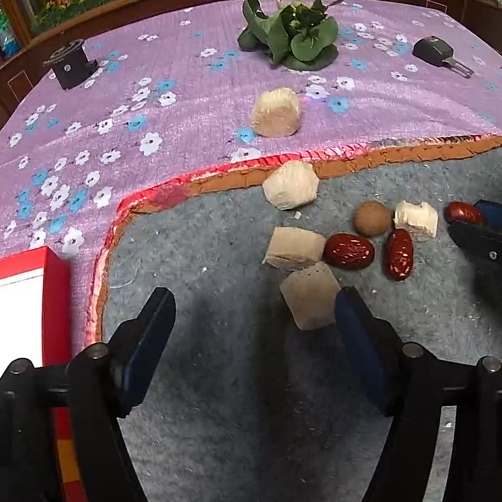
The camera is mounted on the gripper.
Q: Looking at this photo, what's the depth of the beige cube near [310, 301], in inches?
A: The depth is 5.3 in.
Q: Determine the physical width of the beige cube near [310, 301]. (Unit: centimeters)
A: Probably around 2.7 cm.
